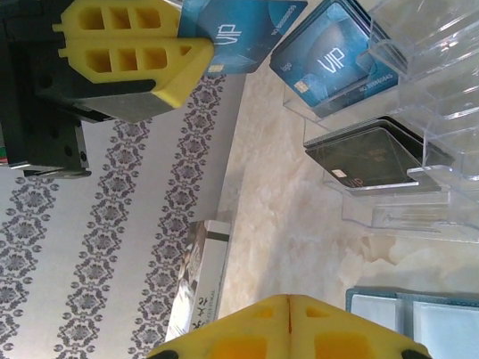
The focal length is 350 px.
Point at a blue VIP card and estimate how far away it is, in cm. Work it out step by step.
Location: (241, 21)
Opposite edges: (178, 34), (280, 38)
Size in the image = sqrt((280 - 178)^2 + (38 - 34)^2) = 102 px
Real size: about 5.1 cm
Distance = focal length * real size / size in the image = 350 * 5.1 / 102 = 17.5 cm
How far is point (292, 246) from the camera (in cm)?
40.2
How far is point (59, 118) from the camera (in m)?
0.167
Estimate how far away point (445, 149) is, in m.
0.190
